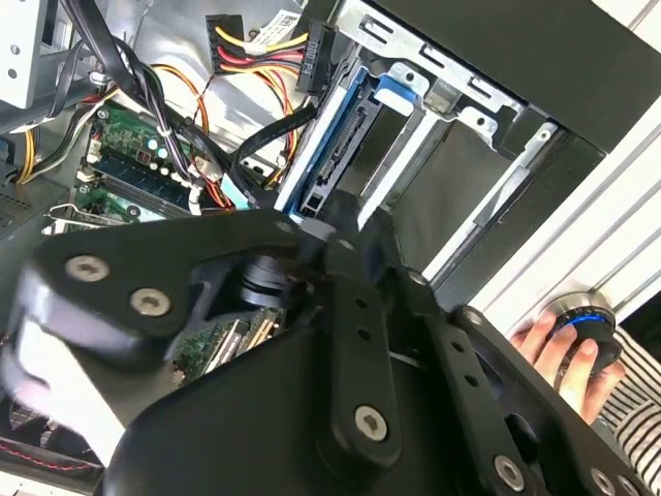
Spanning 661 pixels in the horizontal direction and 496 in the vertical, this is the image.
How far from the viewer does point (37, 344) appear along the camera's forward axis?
65mm

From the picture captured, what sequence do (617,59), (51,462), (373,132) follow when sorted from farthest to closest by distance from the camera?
(51,462) > (373,132) > (617,59)

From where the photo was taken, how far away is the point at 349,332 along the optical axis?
80 mm

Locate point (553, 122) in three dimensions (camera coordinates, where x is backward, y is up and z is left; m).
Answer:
(-0.161, 0.049, -0.089)

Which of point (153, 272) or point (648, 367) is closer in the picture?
point (153, 272)

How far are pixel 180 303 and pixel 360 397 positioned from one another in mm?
35

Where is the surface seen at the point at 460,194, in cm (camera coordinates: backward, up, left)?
(-24.9, 3.1, -8.0)

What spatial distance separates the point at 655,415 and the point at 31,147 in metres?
0.864

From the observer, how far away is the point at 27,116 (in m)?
0.227

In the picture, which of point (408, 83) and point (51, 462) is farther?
point (51, 462)

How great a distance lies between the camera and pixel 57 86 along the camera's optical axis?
23.9 centimetres

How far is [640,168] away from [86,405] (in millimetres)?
425

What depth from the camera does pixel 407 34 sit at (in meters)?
0.146

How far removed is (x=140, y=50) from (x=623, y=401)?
2.676ft

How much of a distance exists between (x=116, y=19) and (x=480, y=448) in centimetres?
28.7

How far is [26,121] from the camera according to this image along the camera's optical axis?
22.8 centimetres

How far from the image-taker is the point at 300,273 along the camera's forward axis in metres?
0.110

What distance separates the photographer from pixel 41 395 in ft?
0.221

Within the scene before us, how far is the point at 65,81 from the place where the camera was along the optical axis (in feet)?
0.776

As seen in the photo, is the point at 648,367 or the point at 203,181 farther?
the point at 648,367

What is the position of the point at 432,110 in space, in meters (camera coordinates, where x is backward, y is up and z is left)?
(-0.174, 0.058, -0.044)

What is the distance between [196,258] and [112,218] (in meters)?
0.319

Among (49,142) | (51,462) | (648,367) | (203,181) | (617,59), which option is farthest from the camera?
(648,367)
